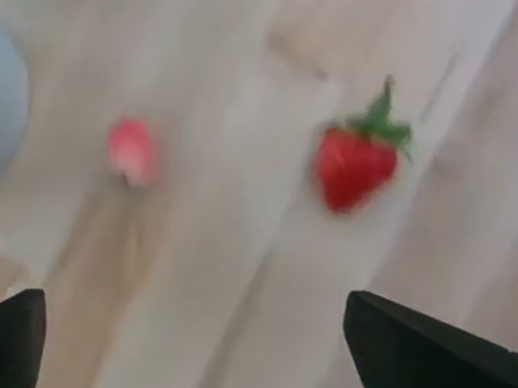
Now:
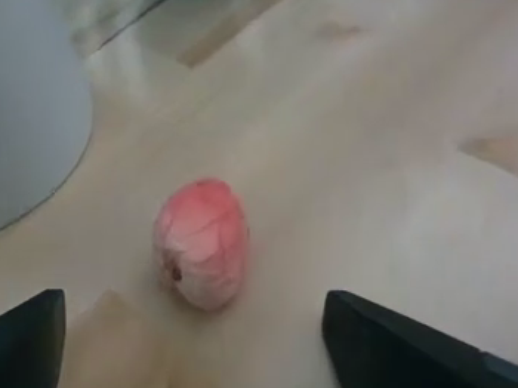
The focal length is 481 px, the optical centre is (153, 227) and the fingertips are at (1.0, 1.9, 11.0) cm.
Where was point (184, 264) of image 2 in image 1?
[129, 176]
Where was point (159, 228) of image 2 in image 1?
[108, 157]
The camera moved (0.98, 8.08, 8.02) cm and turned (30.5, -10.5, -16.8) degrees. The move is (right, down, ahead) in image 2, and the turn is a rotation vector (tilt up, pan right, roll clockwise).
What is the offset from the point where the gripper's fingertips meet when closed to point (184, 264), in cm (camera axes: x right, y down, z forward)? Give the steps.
In image 1: (129, 176)
Lens distortion: small
Without the rotation = (129, 176) rotated by (-30.5, 10.5, 16.8) degrees = (197, 452)
Shift in y = 452 - 264 = 188 px
Pixels from centre = 452 - 227 = 225 px
Depth = (focal length · move down - pixels from centre · move ahead) / shift = (481 · 8.08 - 225 · 8.02) / 188 = (3886.48 - 1804.5) / 188 = 2081.98 / 188 = 11.1 cm
Right of the camera = (x - centre x) · depth / focal length = (184 - 153) · 11.1 / 481 = 0.7 cm
Down from the camera = (y - centre y) · depth / focal length = (264 - 227) · 11.1 / 481 = 0.9 cm
Offset = (right, down, depth) - fingertips = (0.7, 0.9, 11.1) - (1.0, 1.9, 11.0) = (-0.3, -1.0, 0.1) cm
If I closed now, would that point be between the fingertips? yes
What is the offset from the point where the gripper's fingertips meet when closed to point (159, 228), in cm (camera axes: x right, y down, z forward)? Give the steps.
In image 1: (108, 157)
Lens distortion: small
Without the rotation = (108, 157) rotated by (-30.5, 10.5, 16.8) degrees = (181, 423)
Shift in y = 423 - 228 = 195 px
Pixels from centre = 423 - 227 = 196 px
Depth = (focal length · move down - pixels from centre · move ahead) / shift = (481 · 8.08 - 196 · 8.02) / 195 = (3886.48 - 1571.92) / 195 = 2314.56 / 195 = 11.9 cm
Right of the camera = (x - centre x) · depth / focal length = (159 - 153) · 11.9 / 481 = 0.1 cm
Down from the camera = (y - centre y) · depth / focal length = (228 - 227) · 11.9 / 481 = 0.0 cm
Offset = (right, down, depth) - fingertips = (0.1, 0.0, 11.9) - (1.0, 1.9, 11.0) = (-0.9, -1.9, 0.9) cm
If I closed now, would that point be between the fingertips? no
